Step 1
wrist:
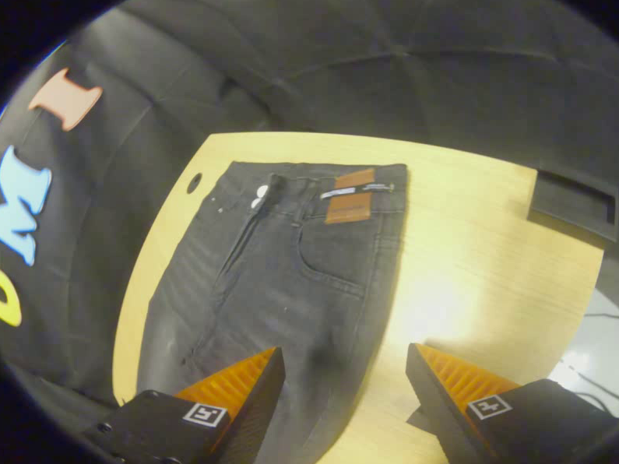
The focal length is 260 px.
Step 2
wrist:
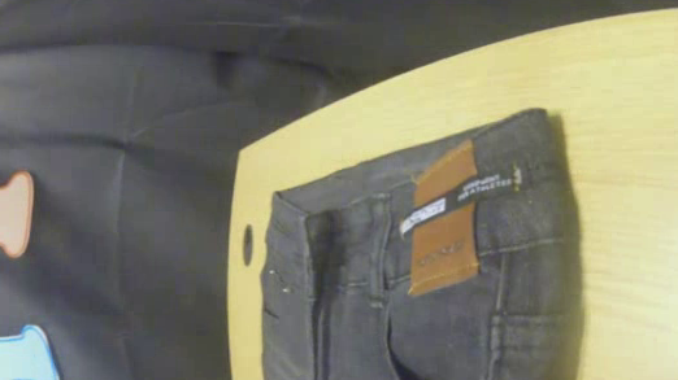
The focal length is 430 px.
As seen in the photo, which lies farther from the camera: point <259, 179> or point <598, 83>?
point <259, 179>
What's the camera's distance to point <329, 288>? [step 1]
about 18.8 cm
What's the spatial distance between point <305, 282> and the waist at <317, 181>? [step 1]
about 12.3 cm
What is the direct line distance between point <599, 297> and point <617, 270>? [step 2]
about 1.3 cm
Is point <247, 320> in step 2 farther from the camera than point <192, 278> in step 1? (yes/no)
yes
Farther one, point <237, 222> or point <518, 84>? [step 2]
point <237, 222>
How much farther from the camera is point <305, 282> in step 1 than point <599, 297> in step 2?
8.3 cm
